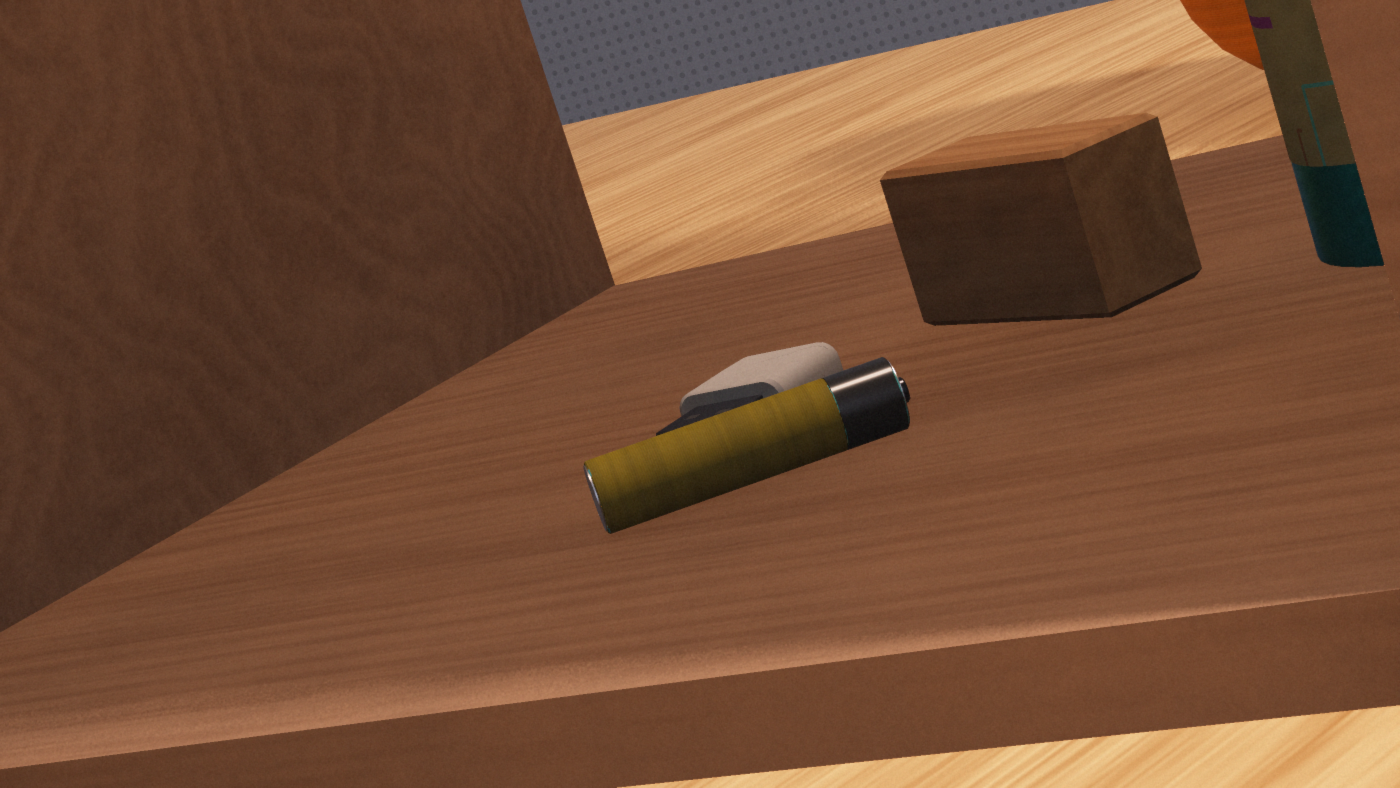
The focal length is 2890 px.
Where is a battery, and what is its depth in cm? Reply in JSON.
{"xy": [747, 444], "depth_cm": 38.9}
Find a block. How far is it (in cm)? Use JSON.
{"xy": [1043, 223], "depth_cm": 42.8}
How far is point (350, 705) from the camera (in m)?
0.348
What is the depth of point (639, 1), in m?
3.750
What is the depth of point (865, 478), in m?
0.377
